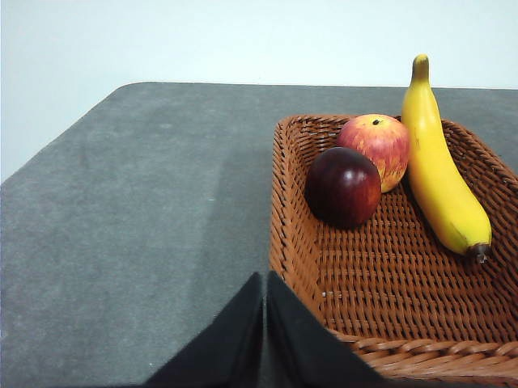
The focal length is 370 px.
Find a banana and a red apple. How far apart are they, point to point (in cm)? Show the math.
Banana: pixel (457, 218), depth ~ 27.7 cm
Red apple: pixel (378, 137), depth ~ 33.1 cm
Gap in the image plane ~ 8.2 cm
Depth gap = 33.1 - 27.7 = 5.4 cm
Straight-line distance = sqrt(gap in the image plane**2 + depth gap**2) = sqrt(8.2**2 + 5.4**2) = 9.8 cm
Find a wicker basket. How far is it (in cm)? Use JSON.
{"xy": [423, 313], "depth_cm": 24.7}
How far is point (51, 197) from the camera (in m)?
0.37
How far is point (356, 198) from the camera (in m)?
0.29
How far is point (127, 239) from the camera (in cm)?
31.7
